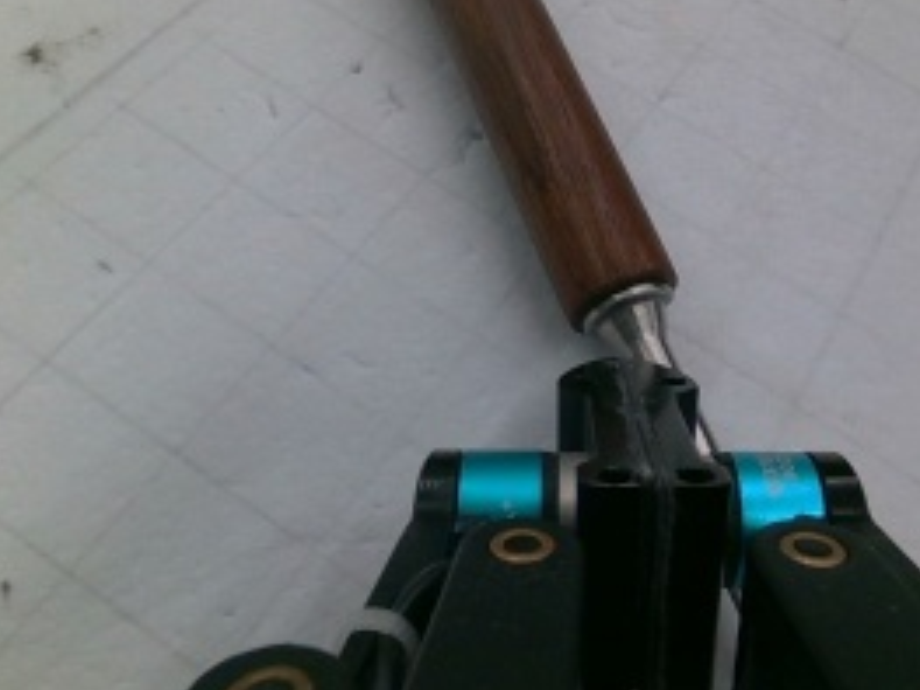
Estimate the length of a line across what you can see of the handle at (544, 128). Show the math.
Physical size ~ 1.4 cm
Opposite edges: (497, 150), (593, 106)
Size in the image = sqrt((593 - 497)**2 + (150 - 106)**2) = 106 px
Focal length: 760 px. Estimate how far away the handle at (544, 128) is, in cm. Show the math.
Depth = focal length * physical size / size in the image = 760 * 1.4 / 106 = 10.0 cm
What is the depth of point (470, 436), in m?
0.111
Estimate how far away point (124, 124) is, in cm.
12.4
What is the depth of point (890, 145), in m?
0.145
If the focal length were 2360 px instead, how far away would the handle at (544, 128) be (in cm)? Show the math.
Depth = focal length * physical size / size in the image = 2360 * 1.4 / 106 = 31.2 cm
